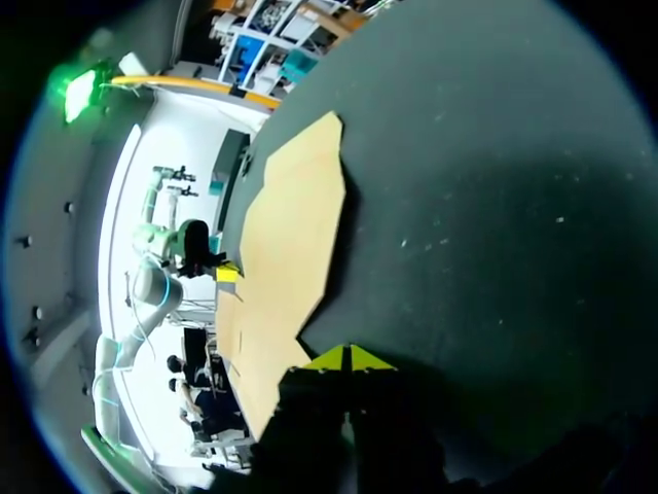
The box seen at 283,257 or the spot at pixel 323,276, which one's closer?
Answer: spot at pixel 323,276
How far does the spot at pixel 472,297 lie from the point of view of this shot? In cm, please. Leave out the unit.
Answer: 6.3
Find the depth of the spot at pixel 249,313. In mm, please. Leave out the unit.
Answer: 261
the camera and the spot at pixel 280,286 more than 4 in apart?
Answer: Yes
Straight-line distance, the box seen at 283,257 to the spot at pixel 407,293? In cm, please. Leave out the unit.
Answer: 12.6
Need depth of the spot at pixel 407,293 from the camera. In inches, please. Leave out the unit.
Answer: 3.3
